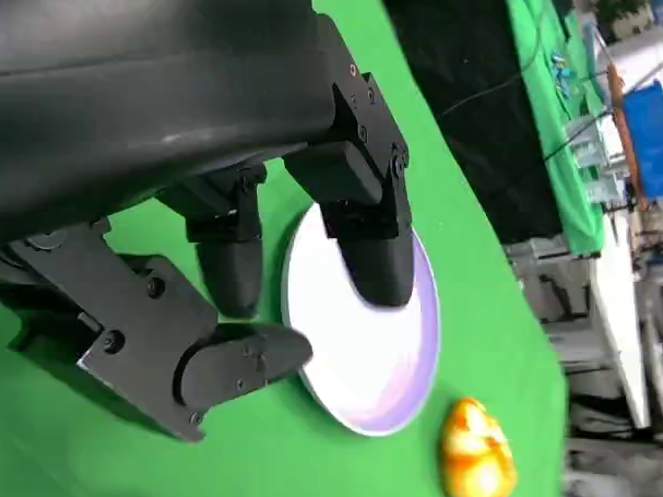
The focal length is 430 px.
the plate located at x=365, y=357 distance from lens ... 14 inches
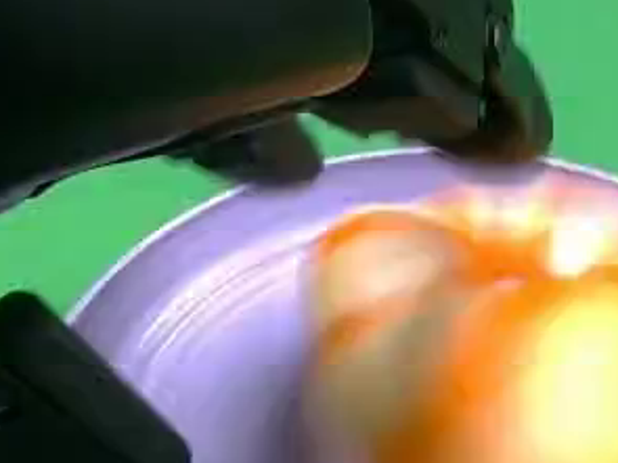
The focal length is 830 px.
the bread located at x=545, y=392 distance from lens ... 6 inches
